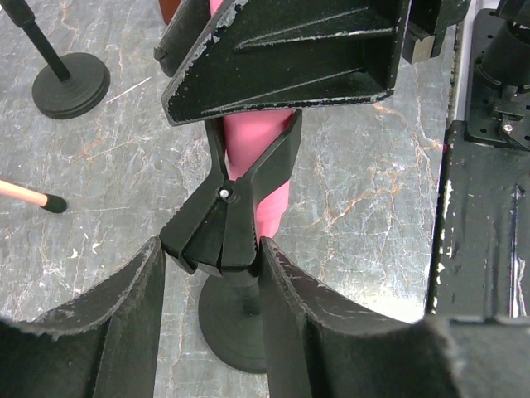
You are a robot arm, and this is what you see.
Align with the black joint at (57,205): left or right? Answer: Left, no doubt.
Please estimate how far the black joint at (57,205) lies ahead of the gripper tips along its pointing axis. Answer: I'd say 17.3 centimeters.
